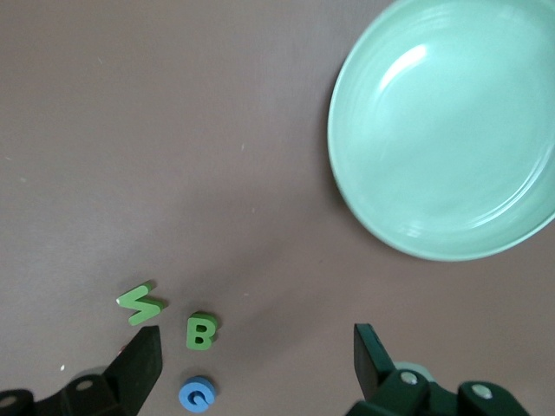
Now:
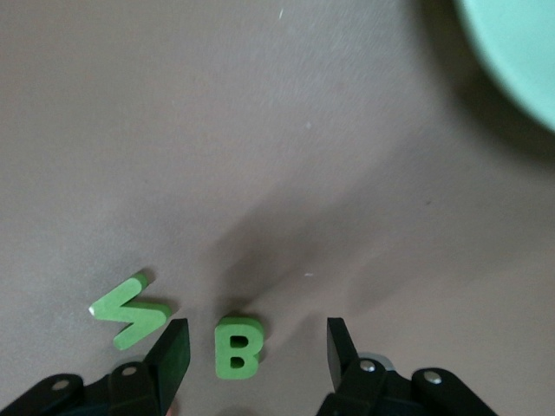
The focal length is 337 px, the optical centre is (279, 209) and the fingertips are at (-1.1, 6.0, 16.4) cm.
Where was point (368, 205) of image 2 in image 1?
[284, 258]
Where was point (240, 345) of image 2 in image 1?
[202, 330]
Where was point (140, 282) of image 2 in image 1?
[147, 288]
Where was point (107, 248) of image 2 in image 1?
[130, 266]
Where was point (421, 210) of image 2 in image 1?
[316, 265]
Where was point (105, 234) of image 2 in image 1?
[130, 258]
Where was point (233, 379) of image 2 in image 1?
[196, 349]
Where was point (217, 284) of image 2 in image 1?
[192, 294]
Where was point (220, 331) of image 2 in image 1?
[191, 321]
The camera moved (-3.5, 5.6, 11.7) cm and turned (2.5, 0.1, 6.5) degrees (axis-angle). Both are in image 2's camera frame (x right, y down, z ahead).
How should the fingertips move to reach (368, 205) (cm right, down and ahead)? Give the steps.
Same point in image 1: (284, 258)
Lens distortion: small
With the camera's turn undone = (284, 258) rotated by (-2.5, -0.1, -6.5) degrees = (290, 272)
Disparity in x = 290 - 368 = -78 px
Pixels from centre = 290 - 279 = 11 px
Depth = (focal length * move right - pixels from centre * move ahead) / disparity = (337 * (-3.5) - 11 * 11.7) / (-78) = (-1179.5 - 128.7) / (-78) = -1308.2 / (-78) = 16.8 cm
Right of the camera = (x - centre x) * depth / focal length = (368 - 279) * 16.8 / 337 = 4.4 cm
Down from the camera = (y - centre y) * depth / focal length = (205 - 209) * 16.8 / 337 = -0.2 cm
From the fingertips = (right, down, depth) - fingertips = (4.4, -0.2, 16.8) - (-1.1, 6.0, 16.4) = (5.5, -6.2, 0.4) cm
Between the fingers? no
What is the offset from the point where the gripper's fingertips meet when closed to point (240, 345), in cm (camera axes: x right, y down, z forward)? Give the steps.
Same point in image 1: (202, 330)
Lens distortion: small
With the camera's turn undone = (202, 330) rotated by (-2.5, -0.1, -6.5) degrees = (215, 355)
Disparity in x = 215 - 240 = -25 px
Pixels from centre = 215 - 279 = -64 px
Depth = (focal length * move right - pixels from centre * move ahead) / disparity = (337 * (-3.5) - (-64) * 11.7) / (-25) = (-1179.5 - (-748.8)) / (-25) = -430.7 / (-25) = 17.2 cm
Right of the camera = (x - centre x) * depth / focal length = (240 - 279) * 17.2 / 337 = -2.0 cm
Down from the camera = (y - centre y) * depth / focal length = (345 - 209) * 17.2 / 337 = 6.9 cm
From the fingertips = (right, down, depth) - fingertips = (-2.0, 6.9, 17.2) - (-1.1, 6.0, 16.4) = (-0.9, 0.9, 0.8) cm
Between the fingers? maybe
